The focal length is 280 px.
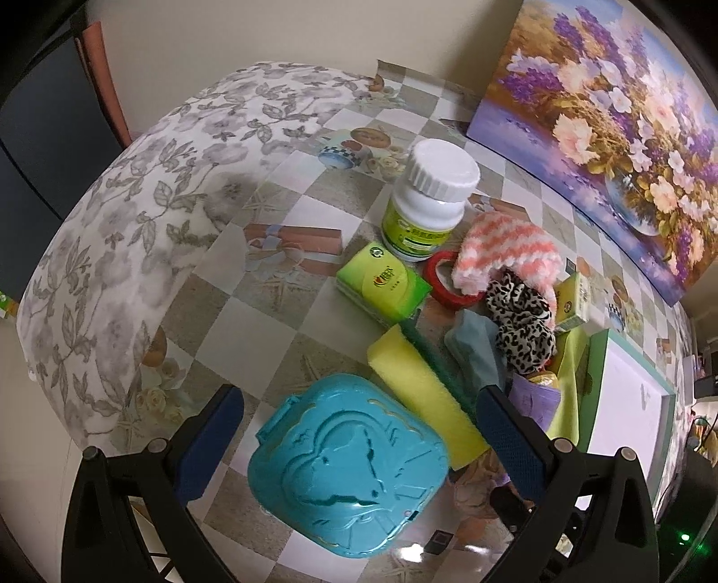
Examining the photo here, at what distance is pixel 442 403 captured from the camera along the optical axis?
0.460 feet

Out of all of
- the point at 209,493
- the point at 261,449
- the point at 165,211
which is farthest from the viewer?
the point at 165,211

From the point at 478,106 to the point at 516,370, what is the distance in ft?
1.33

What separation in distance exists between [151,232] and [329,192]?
20.2 centimetres

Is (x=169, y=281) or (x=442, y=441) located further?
(x=169, y=281)

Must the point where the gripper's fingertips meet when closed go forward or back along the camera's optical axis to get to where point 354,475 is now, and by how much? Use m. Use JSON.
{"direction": "back", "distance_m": 0.026}

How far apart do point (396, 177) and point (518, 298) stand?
0.18 meters

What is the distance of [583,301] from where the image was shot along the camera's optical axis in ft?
0.61

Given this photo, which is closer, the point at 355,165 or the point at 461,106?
the point at 355,165

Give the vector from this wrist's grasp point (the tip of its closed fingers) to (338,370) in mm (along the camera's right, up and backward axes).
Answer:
(-15, -13, -78)

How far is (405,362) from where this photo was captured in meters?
0.14

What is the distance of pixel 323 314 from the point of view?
22.2 cm

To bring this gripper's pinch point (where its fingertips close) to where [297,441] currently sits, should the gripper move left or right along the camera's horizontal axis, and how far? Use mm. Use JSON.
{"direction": "left", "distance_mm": 26}

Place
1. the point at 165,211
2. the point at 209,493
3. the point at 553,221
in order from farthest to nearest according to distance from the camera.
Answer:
the point at 553,221 > the point at 165,211 > the point at 209,493

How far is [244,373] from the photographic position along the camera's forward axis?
0.20m

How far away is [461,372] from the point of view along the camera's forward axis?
0.693ft

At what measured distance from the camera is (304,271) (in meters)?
0.23

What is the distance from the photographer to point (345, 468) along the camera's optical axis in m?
0.10

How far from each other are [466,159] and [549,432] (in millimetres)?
242

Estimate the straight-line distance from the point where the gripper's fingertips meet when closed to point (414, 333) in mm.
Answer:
45

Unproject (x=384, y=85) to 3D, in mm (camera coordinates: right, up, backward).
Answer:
(46, 378, -355)

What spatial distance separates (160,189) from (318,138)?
20.9 cm

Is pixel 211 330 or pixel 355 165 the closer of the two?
pixel 211 330

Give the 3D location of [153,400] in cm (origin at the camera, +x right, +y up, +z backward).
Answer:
(-17.4, -7.9, -17.7)

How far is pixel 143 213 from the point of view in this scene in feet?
0.78

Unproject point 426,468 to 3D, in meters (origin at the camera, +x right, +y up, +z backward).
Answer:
(0.032, -0.075, -0.111)

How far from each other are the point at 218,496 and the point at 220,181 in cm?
31.3
